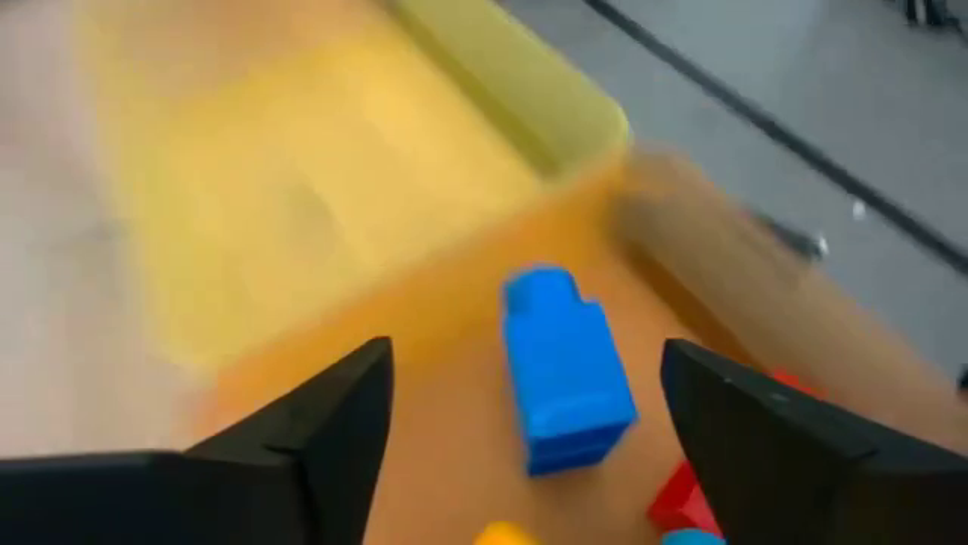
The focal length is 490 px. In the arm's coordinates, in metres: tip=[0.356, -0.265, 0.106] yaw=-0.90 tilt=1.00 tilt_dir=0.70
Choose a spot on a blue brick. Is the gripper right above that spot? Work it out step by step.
Blue brick: pixel (564, 368)
Going straight down, the gripper lands at: (530, 409)
Offset right in the picture ≈ 0.010 m
Offset up in the picture ≈ 0.011 m
Picture right, in the arm's axes = (cos(yaw), sin(yaw)) = (cos(-0.90), sin(-0.90)) = (0.622, -0.783)
Picture up, in the arm's axes = (-sin(yaw), cos(yaw)) = (0.783, 0.622)
Move = offset right × picture right + offset up × picture up = 0.010 × (0.622, -0.783) + 0.011 × (0.783, 0.622) = (0.015, -0.001) m
Target = tip + move = (0.356, -0.265) + (0.015, -0.001) = (0.371, -0.266) m
Distance to move = √(0.015² + (-0.001)²) = 0.015 m
Lined up (within 0.02 m)? 0.015 < 0.02, so yes
